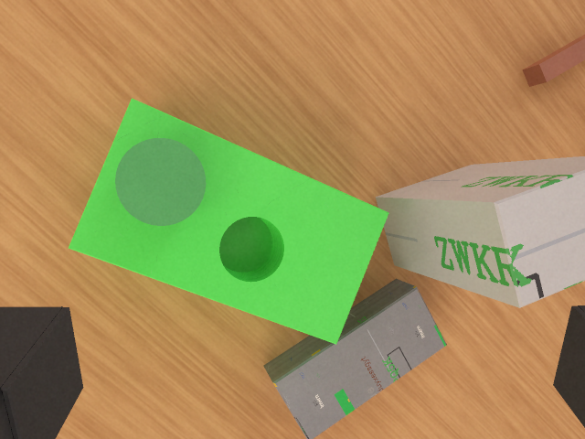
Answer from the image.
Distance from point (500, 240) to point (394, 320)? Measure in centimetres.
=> 9
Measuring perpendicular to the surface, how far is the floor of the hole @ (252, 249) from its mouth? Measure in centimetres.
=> 2
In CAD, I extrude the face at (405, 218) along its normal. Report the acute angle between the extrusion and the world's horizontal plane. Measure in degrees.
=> 0
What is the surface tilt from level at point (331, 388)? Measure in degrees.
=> 0
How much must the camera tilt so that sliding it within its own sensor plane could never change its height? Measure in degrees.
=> 15
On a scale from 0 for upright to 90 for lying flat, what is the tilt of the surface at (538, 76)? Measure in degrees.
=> 1
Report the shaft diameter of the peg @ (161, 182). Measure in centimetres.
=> 3
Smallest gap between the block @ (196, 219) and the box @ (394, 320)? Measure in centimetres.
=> 1
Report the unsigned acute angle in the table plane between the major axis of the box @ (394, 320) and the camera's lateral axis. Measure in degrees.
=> 30
